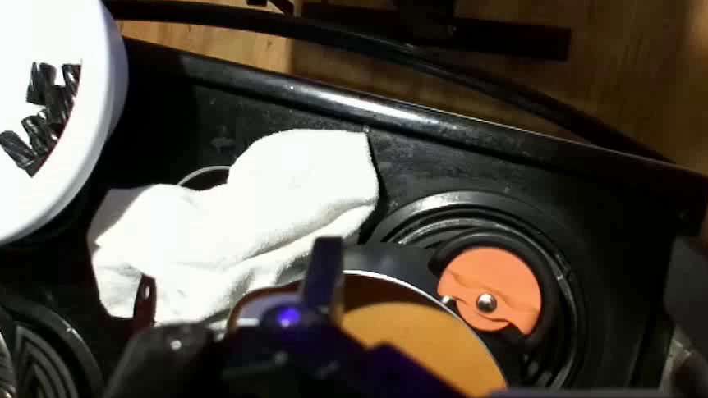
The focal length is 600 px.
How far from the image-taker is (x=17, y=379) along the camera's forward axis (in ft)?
1.956

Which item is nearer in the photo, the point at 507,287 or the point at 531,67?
the point at 507,287

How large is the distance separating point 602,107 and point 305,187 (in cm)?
91.7

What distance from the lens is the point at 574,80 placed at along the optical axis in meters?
1.226

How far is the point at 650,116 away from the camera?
120.4 cm

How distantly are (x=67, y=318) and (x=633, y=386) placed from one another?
0.526m

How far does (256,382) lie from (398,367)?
3.4cm

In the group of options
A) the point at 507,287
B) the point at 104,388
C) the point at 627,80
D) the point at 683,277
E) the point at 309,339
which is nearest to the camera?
the point at 309,339

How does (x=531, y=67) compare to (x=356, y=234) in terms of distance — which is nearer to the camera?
(x=356, y=234)

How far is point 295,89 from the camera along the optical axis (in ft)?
1.829

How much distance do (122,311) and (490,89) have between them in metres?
0.405

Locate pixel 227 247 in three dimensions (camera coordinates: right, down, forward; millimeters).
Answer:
(-103, 40, 504)

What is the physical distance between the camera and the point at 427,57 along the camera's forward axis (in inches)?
23.88

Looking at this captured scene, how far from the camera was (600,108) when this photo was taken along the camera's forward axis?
122.1 cm

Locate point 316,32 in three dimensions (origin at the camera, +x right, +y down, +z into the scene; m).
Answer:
(-0.038, -0.175, 0.631)

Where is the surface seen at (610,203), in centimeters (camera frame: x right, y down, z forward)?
(22.0, 0.4, 50.4)

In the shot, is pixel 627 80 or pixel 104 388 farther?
pixel 627 80

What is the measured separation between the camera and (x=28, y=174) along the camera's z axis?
0.575 metres

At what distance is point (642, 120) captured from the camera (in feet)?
3.962

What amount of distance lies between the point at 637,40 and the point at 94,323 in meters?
1.119

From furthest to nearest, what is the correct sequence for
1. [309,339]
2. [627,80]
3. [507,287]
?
1. [627,80]
2. [507,287]
3. [309,339]

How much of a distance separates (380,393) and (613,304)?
478mm

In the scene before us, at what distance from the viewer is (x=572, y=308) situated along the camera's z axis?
0.508 m
